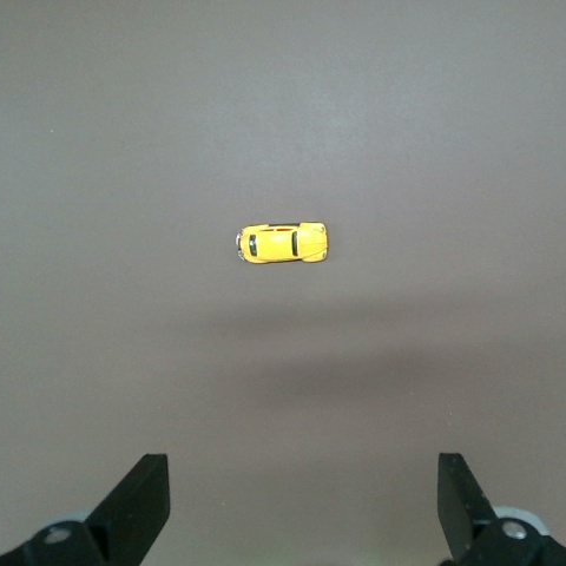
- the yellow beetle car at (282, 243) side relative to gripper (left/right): left
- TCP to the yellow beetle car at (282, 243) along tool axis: 39 centimetres
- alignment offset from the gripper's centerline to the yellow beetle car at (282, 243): 5 centimetres to the left / 8 centimetres up
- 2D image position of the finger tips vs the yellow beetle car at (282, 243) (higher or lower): lower
